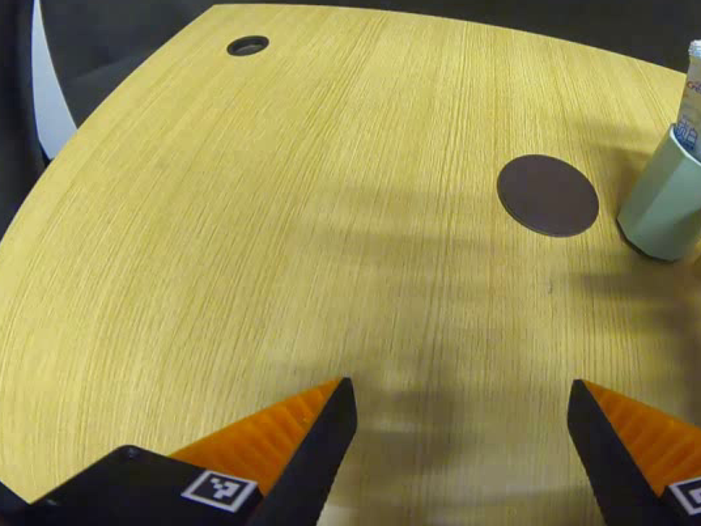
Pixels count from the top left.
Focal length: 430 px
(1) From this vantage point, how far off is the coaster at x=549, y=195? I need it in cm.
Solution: The depth is 29.2 cm.
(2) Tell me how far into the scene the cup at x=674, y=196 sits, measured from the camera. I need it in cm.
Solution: It's 20.9 cm away.
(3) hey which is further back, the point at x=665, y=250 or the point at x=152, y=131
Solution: The more distant is the point at x=152, y=131.
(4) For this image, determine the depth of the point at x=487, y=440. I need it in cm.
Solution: Looks like 20.7 cm.
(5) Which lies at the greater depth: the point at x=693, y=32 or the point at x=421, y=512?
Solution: The point at x=693, y=32 lies farther out.
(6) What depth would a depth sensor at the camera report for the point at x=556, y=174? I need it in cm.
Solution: Depth: 30.3 cm.
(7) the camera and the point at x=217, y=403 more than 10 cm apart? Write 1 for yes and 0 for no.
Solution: 1
